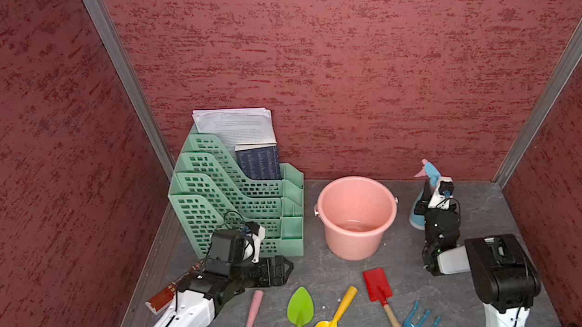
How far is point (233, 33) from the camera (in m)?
0.86
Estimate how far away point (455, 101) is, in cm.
101.6
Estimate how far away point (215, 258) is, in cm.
64.1
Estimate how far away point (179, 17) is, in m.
0.83
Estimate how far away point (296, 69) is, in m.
0.93
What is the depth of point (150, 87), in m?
0.98
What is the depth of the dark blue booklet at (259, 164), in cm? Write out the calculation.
Actual span ~ 12.9 cm
Edge pixels: (239, 166), (279, 162)
Span in pixels = sqrt((279 - 239)**2 + (166 - 162)**2) = 40 px
Focal length ~ 340 px
Distance from the camera = focal length * actual span / span in pixels = 340 * 12.9 / 40 = 109.7 cm
